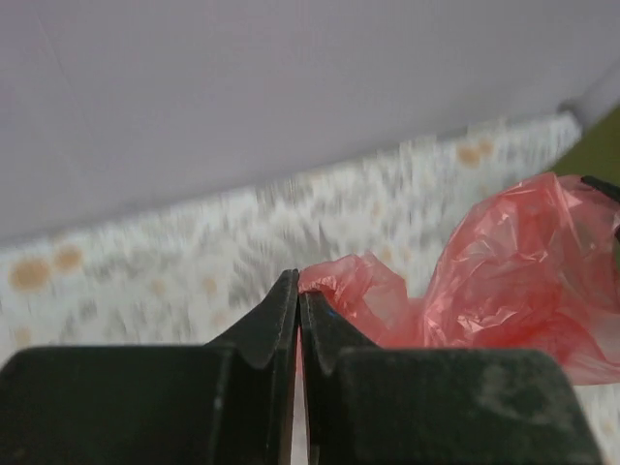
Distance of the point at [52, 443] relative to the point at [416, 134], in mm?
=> That's roughly 617 mm.
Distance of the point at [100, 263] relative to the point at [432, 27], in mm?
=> That's roughly 453 mm.
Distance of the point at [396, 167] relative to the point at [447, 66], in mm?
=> That's roughly 149 mm.
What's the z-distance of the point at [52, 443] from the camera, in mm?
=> It's roughly 29 mm from the lens.
